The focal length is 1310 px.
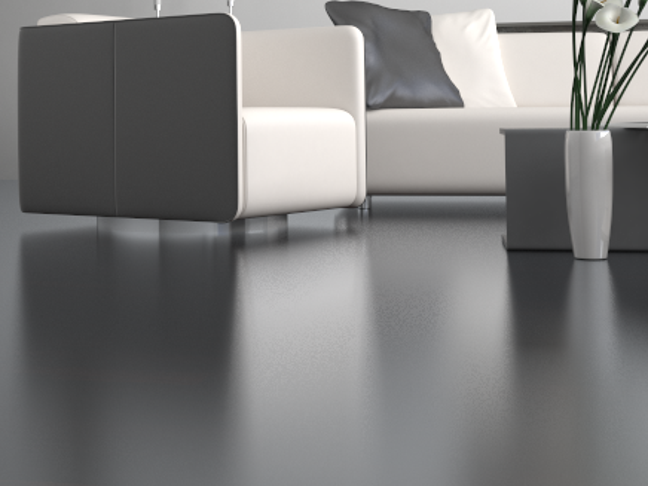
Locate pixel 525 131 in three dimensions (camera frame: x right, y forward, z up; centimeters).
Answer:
(52, 347, 29)

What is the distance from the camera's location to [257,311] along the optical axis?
240 cm

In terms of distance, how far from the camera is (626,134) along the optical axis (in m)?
3.45

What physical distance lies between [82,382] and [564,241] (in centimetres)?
199

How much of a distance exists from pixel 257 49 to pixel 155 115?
75 cm

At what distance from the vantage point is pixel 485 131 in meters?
4.97

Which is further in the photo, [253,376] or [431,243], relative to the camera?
[431,243]

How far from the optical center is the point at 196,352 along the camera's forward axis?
6.46 feet

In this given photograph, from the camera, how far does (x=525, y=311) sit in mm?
2421

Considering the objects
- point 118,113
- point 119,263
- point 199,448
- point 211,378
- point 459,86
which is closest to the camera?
point 199,448

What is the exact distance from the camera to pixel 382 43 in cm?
517

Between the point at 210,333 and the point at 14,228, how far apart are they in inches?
88.0

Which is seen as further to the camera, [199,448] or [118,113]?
[118,113]

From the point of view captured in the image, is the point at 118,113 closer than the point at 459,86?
Yes

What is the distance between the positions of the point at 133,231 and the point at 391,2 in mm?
3699

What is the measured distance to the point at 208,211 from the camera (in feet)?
12.6

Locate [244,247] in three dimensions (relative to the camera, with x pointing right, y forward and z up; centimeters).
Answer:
(-22, 358, -1)

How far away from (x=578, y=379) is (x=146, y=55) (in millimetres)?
2386

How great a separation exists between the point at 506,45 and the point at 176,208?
7.18 ft

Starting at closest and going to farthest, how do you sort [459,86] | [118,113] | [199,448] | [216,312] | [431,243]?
[199,448], [216,312], [431,243], [118,113], [459,86]

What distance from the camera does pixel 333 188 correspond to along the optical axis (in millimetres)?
4230

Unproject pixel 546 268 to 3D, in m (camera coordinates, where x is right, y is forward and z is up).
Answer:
(0.50, 3.10, -0.05)

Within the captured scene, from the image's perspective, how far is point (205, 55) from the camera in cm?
379
